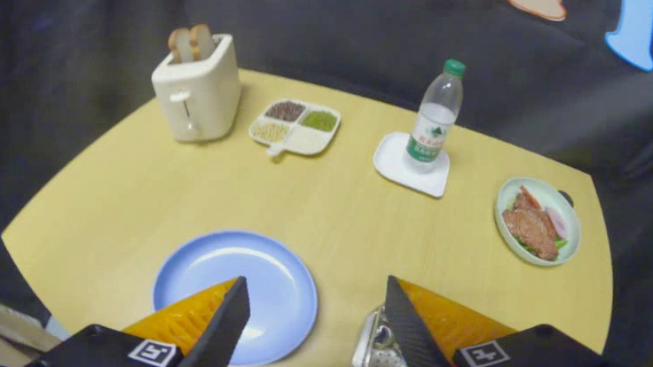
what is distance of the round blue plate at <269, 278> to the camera It's roughly 361 millimetres from the lens.
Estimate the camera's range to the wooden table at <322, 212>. 449 millimetres from the camera.
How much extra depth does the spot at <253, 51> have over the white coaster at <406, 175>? The gap is 262 millimetres.
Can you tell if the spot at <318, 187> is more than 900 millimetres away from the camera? no
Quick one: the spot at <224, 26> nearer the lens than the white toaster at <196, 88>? no
